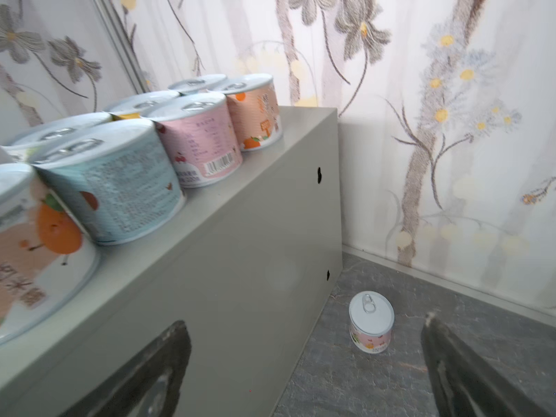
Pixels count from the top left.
What's the grasp width for the pink-labelled can near (371,310)? I need it in centimeters. 7.0
In terms of distance to the camera, which is greater: the pink-labelled can near (371,310) or the orange-labelled tin near (248,90)? pink-labelled can
